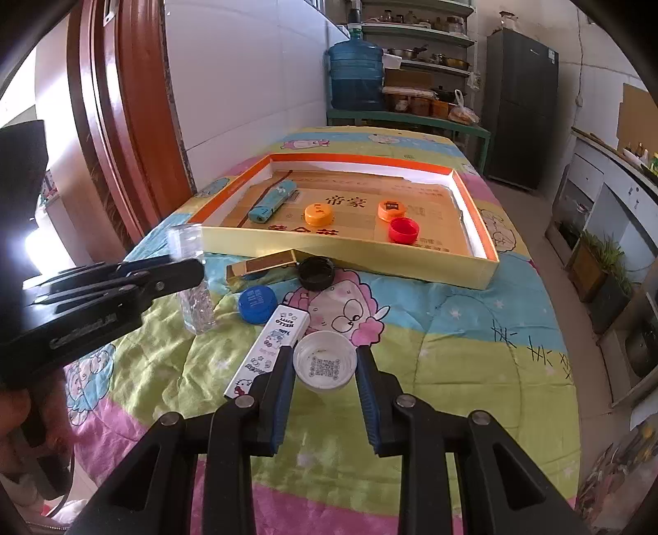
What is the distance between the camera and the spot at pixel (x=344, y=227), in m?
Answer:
I'd say 0.256 m.
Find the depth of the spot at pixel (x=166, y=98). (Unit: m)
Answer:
Roughly 0.243 m.
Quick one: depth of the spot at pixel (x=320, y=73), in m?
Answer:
About 0.818 m.
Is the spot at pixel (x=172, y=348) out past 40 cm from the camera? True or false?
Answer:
false
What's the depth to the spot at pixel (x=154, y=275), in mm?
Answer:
Around 114 mm.
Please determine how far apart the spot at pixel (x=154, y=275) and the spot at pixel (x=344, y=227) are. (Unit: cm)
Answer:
Around 18.9 cm, point to point.
